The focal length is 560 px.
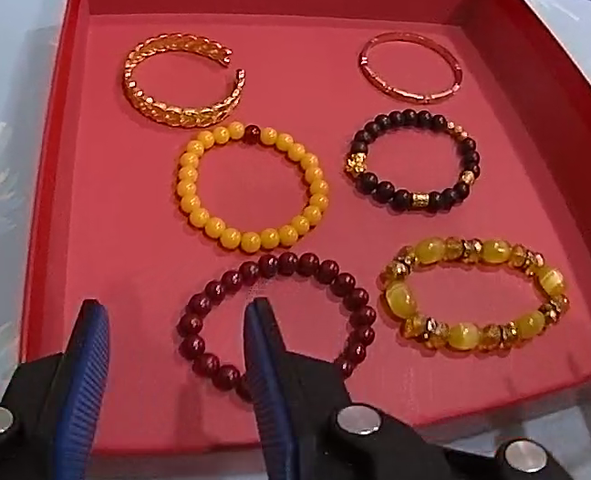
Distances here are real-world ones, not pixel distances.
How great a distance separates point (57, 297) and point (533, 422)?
17.8cm

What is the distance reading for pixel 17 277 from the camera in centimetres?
18.4

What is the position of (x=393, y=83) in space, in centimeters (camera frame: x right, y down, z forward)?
(5.3, -8.0, 28.3)

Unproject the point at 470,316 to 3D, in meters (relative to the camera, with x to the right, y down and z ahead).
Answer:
(0.070, 0.031, 0.214)

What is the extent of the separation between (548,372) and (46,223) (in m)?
0.19

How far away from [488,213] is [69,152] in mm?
182

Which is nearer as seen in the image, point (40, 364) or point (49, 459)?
point (49, 459)

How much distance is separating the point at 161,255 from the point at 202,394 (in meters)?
0.06

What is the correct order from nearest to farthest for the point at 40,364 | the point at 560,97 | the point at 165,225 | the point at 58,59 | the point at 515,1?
the point at 40,364 → the point at 58,59 → the point at 165,225 → the point at 560,97 → the point at 515,1

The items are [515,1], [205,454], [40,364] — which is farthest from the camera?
[515,1]

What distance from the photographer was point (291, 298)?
0.20 metres

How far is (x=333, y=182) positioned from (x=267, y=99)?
2.14 inches

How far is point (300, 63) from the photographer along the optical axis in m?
0.28

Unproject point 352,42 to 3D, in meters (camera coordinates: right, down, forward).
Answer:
(0.034, -0.107, 0.297)

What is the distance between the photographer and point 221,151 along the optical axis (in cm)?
23.4

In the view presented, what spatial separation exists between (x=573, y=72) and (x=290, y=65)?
0.15 m

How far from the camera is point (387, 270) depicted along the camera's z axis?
21.2 cm

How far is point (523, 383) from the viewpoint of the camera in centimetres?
20.2

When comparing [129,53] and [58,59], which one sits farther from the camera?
[129,53]

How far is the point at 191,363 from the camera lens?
0.18m

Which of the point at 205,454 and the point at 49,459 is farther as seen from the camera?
the point at 205,454

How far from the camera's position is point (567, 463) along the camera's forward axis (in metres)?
0.19

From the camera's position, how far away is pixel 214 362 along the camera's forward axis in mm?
178
